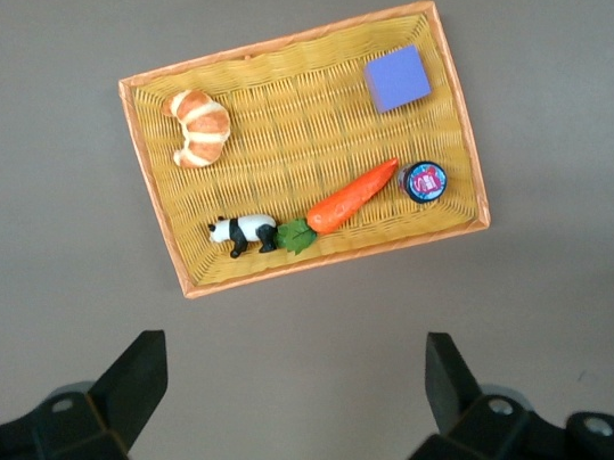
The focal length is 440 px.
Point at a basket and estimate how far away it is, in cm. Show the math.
Position in the image: (309, 130)
Endpoints: (149, 190), (466, 111)
Size in pixels = √((466 - 149)² + (190 - 111)²) = 327 px
True size ≈ 40.2 cm
Depth = focal length · true size / size in pixels = 440 · 40.2 / 327 = 54.1 cm
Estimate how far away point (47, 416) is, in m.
0.102
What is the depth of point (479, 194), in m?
0.538
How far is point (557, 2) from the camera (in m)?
0.575
